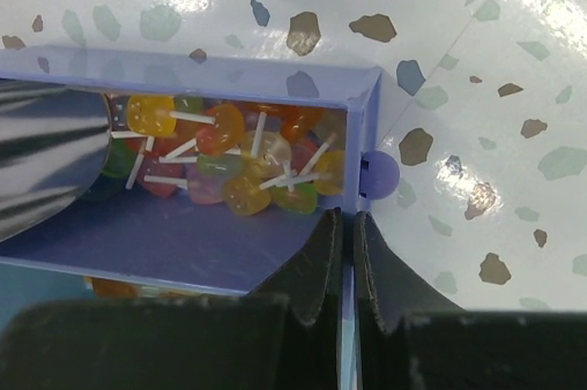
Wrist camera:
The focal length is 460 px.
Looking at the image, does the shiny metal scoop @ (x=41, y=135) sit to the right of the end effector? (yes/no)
No
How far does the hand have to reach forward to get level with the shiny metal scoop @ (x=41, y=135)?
0.030 meters
